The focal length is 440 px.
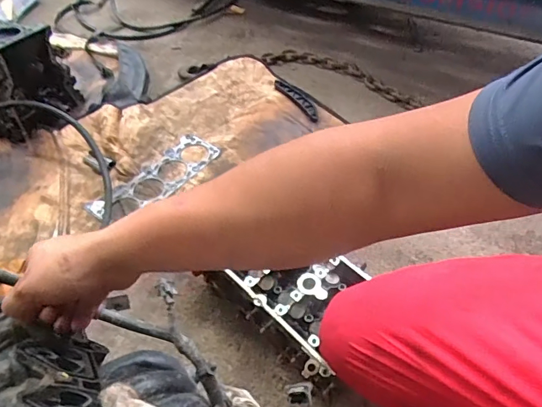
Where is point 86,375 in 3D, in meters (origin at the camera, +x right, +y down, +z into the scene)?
(-0.150, 0.141, 0.374)

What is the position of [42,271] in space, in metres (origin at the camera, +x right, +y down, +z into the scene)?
(-0.183, 0.055, 0.370)

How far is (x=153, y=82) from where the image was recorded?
1.420 meters

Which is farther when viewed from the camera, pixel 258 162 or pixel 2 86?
pixel 2 86

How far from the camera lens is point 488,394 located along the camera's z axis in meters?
0.429

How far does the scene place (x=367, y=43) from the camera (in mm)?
1502

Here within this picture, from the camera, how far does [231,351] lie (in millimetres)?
806

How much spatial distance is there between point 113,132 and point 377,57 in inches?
33.52

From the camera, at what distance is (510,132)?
0.227 m

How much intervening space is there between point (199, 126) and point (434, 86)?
0.726 metres

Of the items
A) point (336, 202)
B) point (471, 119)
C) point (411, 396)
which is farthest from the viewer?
point (411, 396)

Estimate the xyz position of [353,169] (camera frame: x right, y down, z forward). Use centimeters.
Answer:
(5.5, -2.3, 29.2)

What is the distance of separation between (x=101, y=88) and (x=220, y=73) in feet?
1.206

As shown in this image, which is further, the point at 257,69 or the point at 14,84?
the point at 257,69

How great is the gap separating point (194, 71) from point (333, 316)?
1097mm

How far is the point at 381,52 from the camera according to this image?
1.447 meters

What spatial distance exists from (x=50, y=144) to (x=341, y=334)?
0.986 meters

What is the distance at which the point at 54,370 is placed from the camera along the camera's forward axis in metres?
0.351

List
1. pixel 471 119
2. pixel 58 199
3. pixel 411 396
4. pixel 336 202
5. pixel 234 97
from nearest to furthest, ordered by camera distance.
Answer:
pixel 471 119 → pixel 336 202 → pixel 411 396 → pixel 58 199 → pixel 234 97

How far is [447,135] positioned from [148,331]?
406 millimetres

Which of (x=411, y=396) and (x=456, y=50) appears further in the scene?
(x=456, y=50)

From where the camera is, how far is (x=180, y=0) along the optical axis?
1873 mm

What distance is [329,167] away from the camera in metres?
0.295
